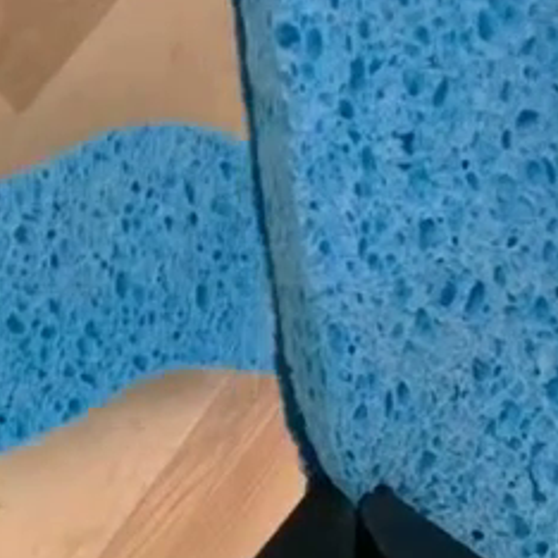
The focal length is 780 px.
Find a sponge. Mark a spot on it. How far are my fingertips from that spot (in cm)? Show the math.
Where the fingertips would meet: pixel (357, 516), depth ≈ 10.9 cm
Sponge: pixel (58, 282), depth ≈ 18.7 cm
Ahead = object depth - fingertip depth = 18.7 - 10.9 = 7.8 cm
Right of the fingertips ≈ -6.4 cm
Down from the fingertips ≈ -4.3 cm
Total distance = √(ahead² + right² + down²) = √(7.8² + (-6.4)² + (-4.3)²) = 11.0 cm
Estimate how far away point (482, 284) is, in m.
0.11
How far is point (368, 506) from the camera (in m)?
0.10
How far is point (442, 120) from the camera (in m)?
0.10
